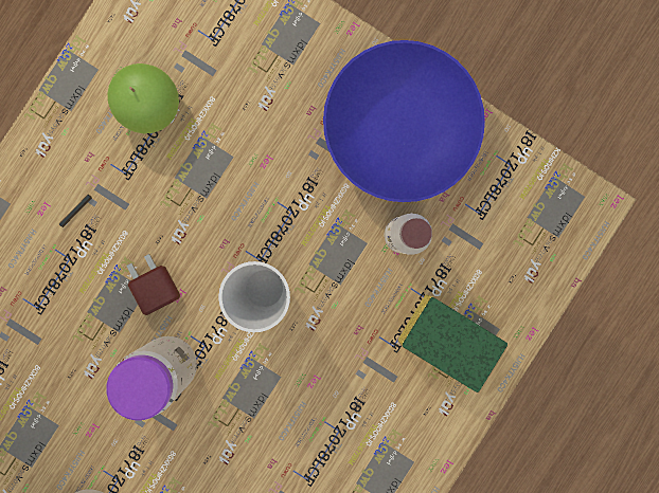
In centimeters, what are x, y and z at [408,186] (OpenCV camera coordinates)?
(8.8, -6.6, 64.1)

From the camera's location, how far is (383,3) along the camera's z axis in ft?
4.206

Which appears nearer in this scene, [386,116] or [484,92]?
[386,116]

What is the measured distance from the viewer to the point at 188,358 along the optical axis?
2.038 ft

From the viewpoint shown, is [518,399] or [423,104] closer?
[423,104]

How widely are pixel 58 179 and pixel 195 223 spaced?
0.531 ft

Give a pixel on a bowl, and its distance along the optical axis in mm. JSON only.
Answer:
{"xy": [404, 121], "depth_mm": 658}

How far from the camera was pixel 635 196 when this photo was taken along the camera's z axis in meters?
1.296

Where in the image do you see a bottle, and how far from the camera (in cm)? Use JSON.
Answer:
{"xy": [408, 234], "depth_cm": 56.8}

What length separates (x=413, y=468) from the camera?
664 millimetres

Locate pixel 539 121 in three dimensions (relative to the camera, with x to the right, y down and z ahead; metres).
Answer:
(0.470, -0.280, 1.290)

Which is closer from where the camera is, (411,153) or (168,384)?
(168,384)

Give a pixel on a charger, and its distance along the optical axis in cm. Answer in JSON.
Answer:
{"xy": [153, 287], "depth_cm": 63.6}

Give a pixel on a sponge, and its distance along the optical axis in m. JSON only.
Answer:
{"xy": [452, 343], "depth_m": 0.624}

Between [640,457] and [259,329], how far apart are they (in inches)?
44.92

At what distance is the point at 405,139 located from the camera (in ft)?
2.158

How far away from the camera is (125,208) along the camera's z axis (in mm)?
656

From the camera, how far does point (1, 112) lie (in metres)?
1.266

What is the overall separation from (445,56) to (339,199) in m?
0.192

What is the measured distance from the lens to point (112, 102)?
0.597 m

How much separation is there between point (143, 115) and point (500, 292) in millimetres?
437
